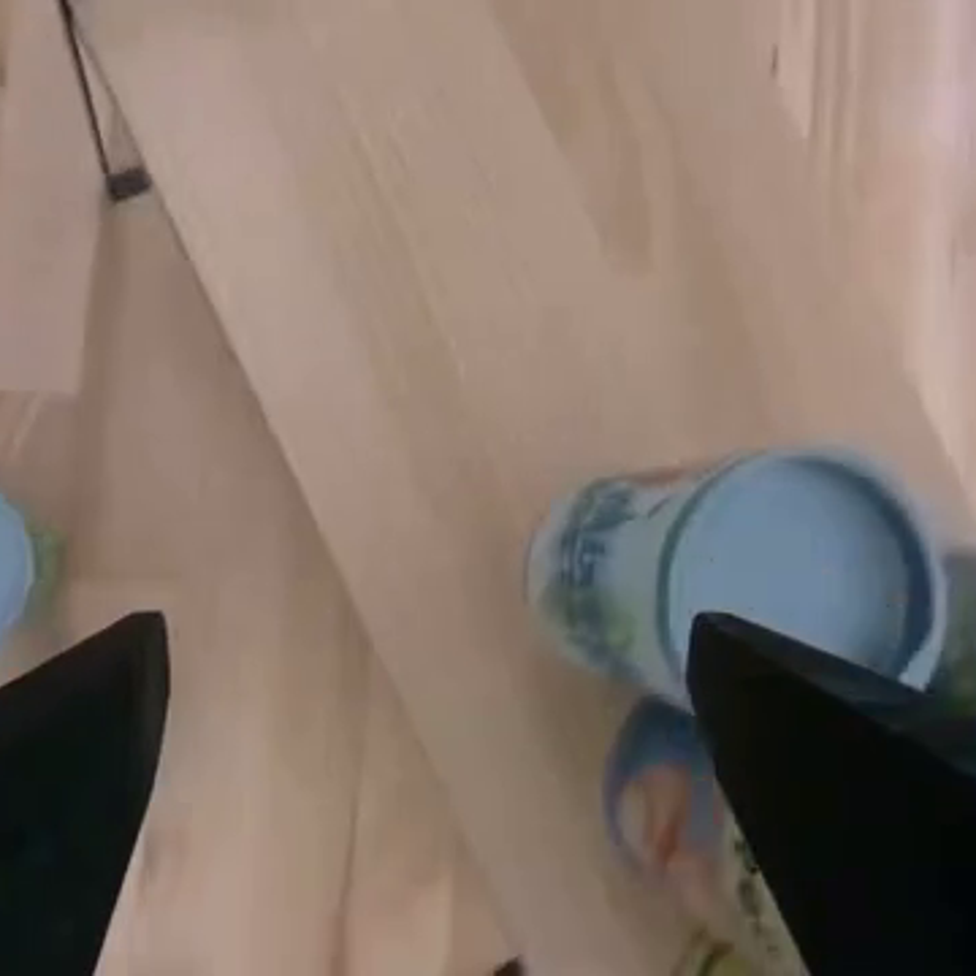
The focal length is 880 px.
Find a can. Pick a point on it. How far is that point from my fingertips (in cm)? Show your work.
Where the fingertips would meet: pixel (446, 642), depth ≈ 10.9 cm
Can: pixel (779, 538), depth ≈ 19.0 cm
Forward = object depth - fingertip depth = 19.0 - 10.9 = 8.1 cm
Right of the fingertips ≈ 8.0 cm
Down from the fingertips ≈ -0.9 cm
Total distance = sqrt(forward^2 + right^2 + down^2) = sqrt(8.1^2 + 8.0^2 + (-0.9)^2) = 11.4 cm
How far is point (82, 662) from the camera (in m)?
0.088
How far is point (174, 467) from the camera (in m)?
0.389
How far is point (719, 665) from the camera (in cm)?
10.0
